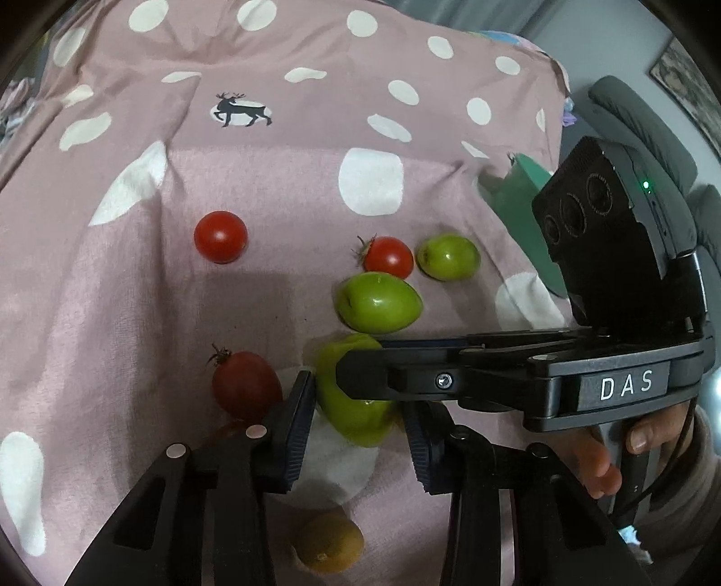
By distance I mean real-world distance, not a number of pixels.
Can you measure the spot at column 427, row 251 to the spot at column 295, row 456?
152 millimetres
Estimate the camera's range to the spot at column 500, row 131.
487 millimetres
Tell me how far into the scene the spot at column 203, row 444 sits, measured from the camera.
90 millimetres
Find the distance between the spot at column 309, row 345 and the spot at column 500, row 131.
658 millimetres
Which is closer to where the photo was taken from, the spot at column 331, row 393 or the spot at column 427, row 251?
the spot at column 331, row 393
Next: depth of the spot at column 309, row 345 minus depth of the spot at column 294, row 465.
66 millimetres
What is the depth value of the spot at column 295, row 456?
75 millimetres
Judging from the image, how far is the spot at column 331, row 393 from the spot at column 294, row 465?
39 millimetres
